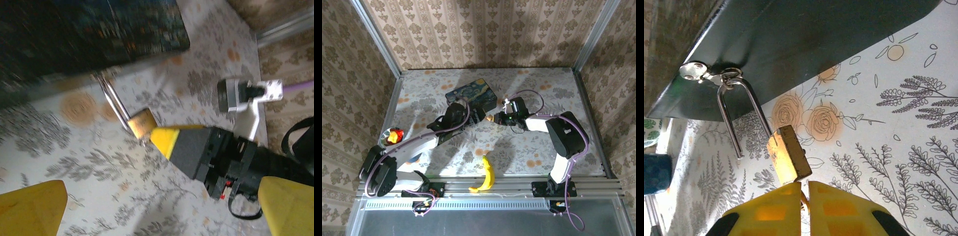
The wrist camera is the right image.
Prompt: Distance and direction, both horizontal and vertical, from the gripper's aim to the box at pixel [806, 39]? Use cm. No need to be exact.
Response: right by 0, up by 7

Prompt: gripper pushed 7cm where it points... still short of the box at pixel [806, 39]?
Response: No

